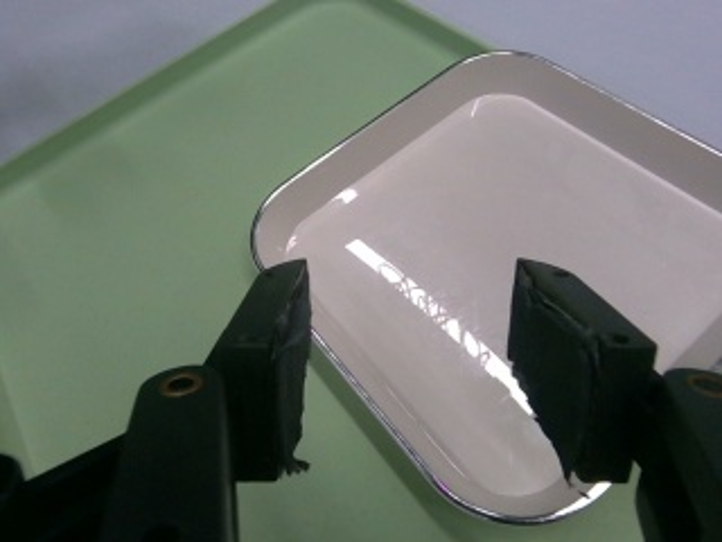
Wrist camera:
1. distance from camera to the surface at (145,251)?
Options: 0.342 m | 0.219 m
0.219 m
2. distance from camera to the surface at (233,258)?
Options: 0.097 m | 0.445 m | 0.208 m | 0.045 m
0.208 m
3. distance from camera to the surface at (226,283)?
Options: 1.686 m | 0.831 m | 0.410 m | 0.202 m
0.202 m
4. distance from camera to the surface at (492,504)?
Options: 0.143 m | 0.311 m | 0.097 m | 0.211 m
0.143 m
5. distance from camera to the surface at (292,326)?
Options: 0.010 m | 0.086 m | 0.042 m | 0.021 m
0.086 m
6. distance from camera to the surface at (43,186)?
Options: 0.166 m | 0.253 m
0.253 m
